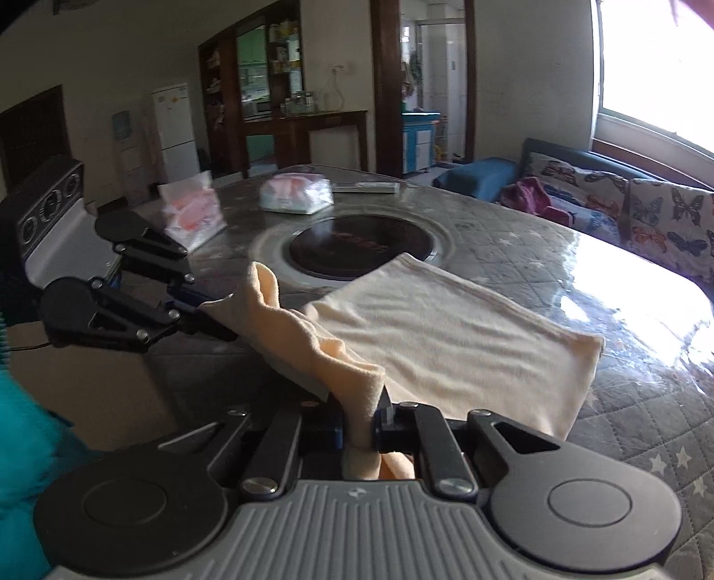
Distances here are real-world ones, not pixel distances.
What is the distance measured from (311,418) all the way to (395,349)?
8.55 inches

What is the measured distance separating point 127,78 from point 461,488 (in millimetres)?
5135

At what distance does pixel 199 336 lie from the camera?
0.343 m

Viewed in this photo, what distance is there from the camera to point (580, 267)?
432mm

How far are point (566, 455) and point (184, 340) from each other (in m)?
0.373

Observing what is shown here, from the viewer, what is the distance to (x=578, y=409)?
23.3cm

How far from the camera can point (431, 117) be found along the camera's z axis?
3.107 m

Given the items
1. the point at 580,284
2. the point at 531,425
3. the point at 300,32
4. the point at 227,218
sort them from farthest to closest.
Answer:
the point at 300,32, the point at 227,218, the point at 580,284, the point at 531,425

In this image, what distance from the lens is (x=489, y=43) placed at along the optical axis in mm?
1461

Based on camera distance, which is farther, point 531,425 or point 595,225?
point 595,225

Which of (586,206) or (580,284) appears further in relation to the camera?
(586,206)

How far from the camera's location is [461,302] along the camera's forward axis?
363 mm

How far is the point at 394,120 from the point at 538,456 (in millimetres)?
2854

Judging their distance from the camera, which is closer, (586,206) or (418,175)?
(586,206)

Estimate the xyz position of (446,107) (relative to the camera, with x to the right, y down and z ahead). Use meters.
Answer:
(1.172, -2.663, 3.717)

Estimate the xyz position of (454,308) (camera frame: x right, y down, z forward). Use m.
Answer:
(0.105, 0.002, 0.354)

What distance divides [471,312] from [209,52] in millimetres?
5047

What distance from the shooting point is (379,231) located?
0.548m

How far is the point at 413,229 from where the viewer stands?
1.803 feet

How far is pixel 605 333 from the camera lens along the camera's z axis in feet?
1.019

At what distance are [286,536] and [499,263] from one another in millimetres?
467

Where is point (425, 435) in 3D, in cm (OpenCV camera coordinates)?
(1.8, 3.4, 8.2)

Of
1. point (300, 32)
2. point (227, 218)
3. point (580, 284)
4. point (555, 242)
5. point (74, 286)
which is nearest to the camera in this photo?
point (74, 286)
